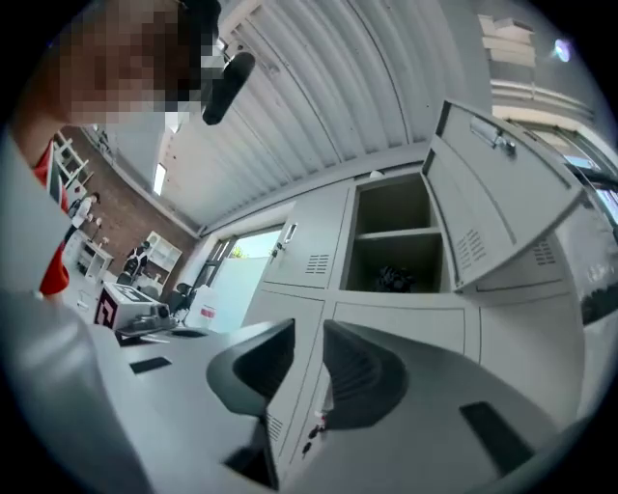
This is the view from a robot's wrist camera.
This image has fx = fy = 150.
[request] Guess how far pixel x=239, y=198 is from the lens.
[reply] 236.6 centimetres
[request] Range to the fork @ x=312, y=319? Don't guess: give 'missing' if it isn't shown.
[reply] missing
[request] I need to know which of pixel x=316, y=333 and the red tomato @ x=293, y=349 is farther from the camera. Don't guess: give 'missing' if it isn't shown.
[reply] missing
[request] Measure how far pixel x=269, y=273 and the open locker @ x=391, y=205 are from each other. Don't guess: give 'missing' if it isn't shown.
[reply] 55.7 centimetres
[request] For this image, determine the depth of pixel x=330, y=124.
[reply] 116.4 centimetres
